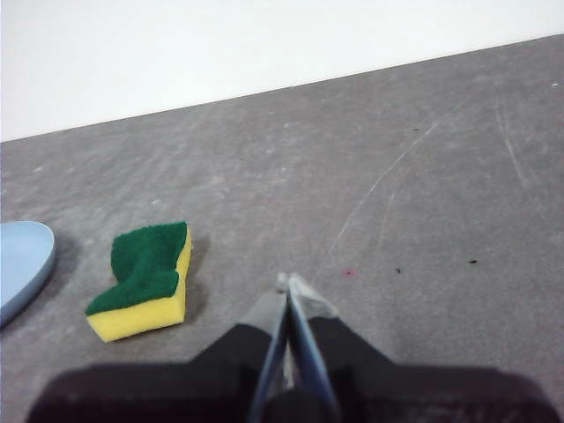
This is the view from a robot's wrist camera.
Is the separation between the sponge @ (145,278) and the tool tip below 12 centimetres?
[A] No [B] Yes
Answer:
A
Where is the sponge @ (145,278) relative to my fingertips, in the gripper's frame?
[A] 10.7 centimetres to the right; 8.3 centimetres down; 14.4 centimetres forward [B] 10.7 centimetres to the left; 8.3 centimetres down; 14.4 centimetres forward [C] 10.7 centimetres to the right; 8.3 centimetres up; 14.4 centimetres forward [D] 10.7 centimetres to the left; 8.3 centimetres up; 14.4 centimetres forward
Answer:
B
